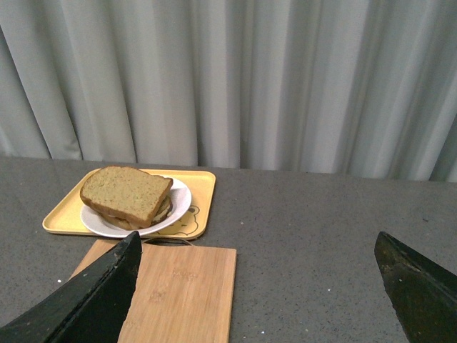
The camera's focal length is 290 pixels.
the pale wooden cutting board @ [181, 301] left or right of hand: left
the pale wooden cutting board depth (millimetres): 375
gripper line to the pale wooden cutting board, vertical (wrist cam) (millimetres; positive means down): 264
